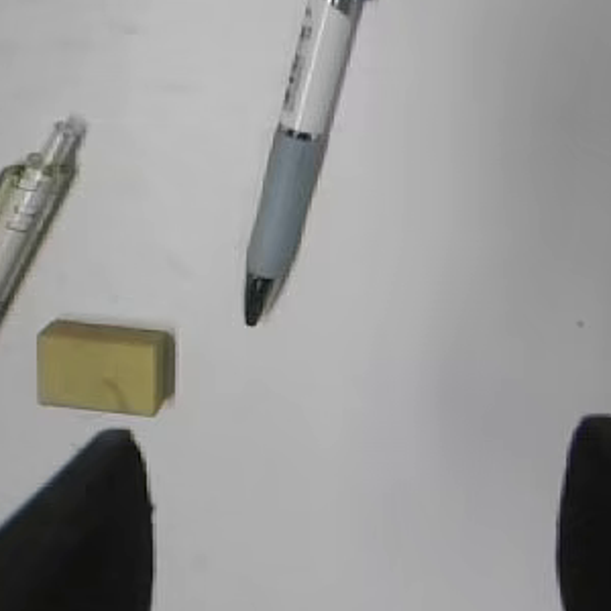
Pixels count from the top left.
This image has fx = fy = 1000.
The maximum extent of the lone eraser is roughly 3.6 cm.
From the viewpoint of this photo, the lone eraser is 26.5 cm away.
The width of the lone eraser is 2.4 cm.
